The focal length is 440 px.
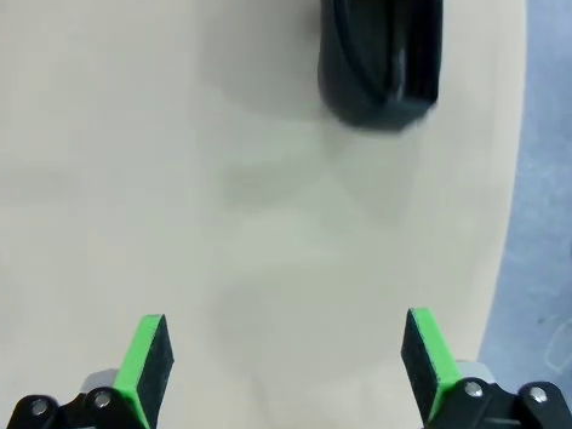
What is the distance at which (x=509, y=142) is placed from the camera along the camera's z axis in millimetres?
329

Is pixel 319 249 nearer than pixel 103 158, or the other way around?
pixel 103 158

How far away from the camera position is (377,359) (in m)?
0.381

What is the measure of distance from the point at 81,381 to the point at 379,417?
11.49 inches

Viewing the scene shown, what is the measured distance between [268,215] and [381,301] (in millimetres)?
123

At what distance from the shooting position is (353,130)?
314mm

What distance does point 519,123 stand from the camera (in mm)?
325

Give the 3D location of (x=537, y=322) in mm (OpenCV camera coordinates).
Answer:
(1003, 441, 1524)

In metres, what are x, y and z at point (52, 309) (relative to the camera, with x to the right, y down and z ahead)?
(-0.199, 0.083, 0.335)

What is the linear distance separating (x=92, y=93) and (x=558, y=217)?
157.8cm

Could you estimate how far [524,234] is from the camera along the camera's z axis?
1.384m

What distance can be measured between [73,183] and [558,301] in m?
1.773

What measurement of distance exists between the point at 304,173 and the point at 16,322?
0.938 ft

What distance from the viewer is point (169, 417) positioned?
1.249ft

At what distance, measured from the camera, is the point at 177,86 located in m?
0.291

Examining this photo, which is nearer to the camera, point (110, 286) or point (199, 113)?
point (199, 113)

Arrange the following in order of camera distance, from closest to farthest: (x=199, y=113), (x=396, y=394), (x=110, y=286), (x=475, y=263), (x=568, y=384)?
(x=199, y=113) → (x=110, y=286) → (x=475, y=263) → (x=396, y=394) → (x=568, y=384)

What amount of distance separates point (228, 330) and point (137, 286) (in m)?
0.083

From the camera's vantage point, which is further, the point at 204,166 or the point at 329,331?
the point at 329,331

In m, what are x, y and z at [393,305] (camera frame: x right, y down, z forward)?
(0.092, 0.079, 0.364)

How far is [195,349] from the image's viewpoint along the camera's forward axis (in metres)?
0.358

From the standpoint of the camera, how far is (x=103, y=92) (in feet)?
0.939

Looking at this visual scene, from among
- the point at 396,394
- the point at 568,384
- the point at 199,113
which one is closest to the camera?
the point at 199,113
